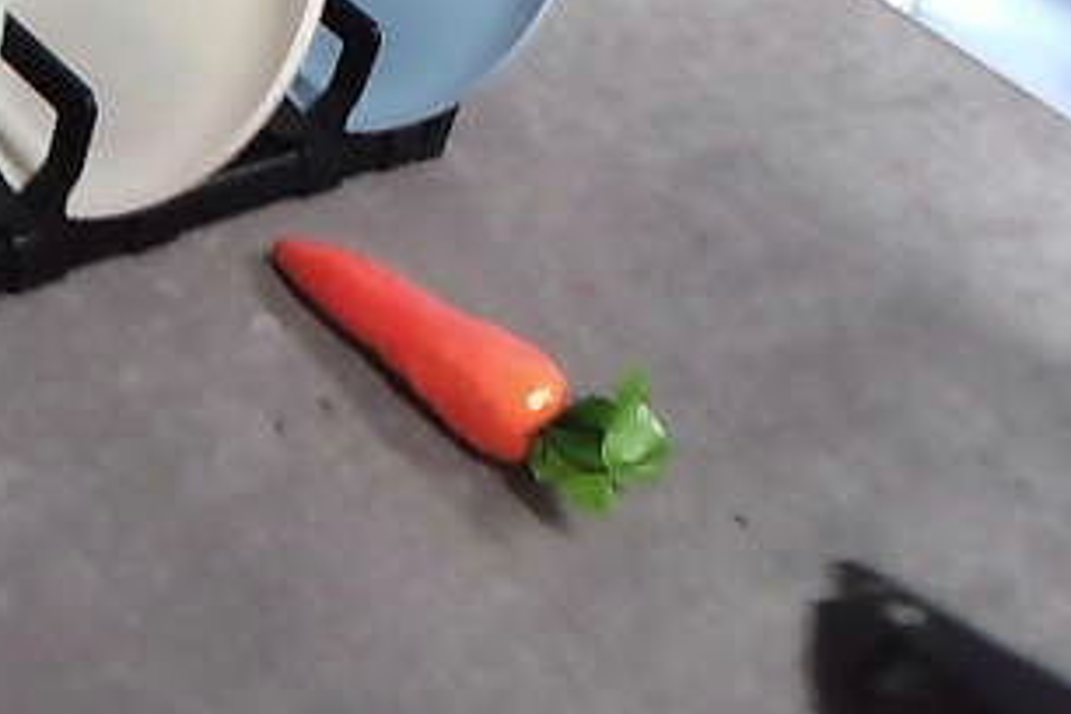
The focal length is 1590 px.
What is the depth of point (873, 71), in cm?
94.6
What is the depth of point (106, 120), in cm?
59.6
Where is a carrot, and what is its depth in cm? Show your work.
Pixel: (491, 386)
Edge pixels: (284, 275), (662, 464)
Apparent size = sqrt((662 - 284)**2 + (464 - 275)**2) = 423 px
Actual size ~ 16.5 cm
Depth = focal length * actual size / apparent size = 1590 * 16.5 / 423 = 62.0 cm
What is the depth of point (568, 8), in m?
0.894
